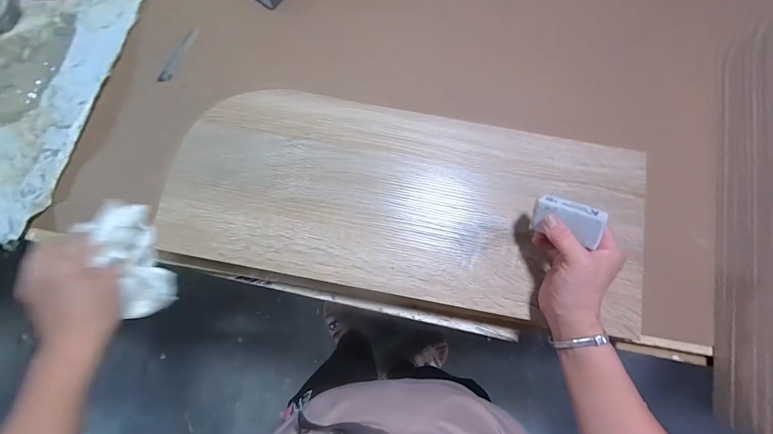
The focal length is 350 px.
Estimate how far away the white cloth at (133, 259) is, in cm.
39.6
